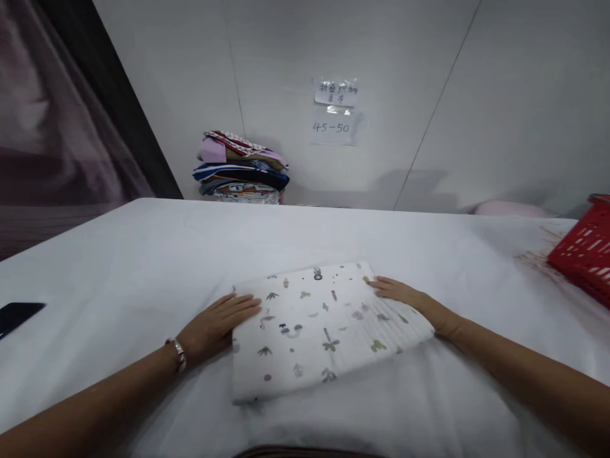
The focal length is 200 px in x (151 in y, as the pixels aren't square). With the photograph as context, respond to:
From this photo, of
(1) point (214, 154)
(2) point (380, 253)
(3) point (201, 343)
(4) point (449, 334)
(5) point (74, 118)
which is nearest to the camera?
(3) point (201, 343)

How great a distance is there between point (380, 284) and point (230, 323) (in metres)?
0.298

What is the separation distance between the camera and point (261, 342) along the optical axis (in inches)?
12.33

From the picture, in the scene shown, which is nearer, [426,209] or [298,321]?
[298,321]

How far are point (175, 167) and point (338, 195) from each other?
107.5 cm

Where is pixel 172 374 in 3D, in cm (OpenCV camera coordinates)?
(-18.9, 27.6, 28.0)

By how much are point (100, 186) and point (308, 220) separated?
4.661ft

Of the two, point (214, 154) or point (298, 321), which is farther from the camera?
point (214, 154)

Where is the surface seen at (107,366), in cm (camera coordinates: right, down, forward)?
(-30.8, 28.4, 30.4)

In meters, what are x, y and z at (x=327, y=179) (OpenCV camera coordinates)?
(0.150, -0.446, 1.334)

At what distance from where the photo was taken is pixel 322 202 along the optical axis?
1475 millimetres

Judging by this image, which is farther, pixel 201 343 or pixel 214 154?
pixel 214 154

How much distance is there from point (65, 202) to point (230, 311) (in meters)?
1.544

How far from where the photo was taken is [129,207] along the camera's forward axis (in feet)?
2.670

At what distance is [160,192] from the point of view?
5.418 ft

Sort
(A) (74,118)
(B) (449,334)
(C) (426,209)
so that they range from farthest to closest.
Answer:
(C) (426,209) > (A) (74,118) > (B) (449,334)

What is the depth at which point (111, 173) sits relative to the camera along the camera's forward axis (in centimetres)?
123.8

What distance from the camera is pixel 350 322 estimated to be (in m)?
0.344

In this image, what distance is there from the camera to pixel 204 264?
1.660ft

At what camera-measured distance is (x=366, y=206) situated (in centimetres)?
152.5

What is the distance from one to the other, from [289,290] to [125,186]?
1.642 metres

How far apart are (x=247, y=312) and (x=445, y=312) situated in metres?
0.353

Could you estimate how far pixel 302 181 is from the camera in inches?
52.31
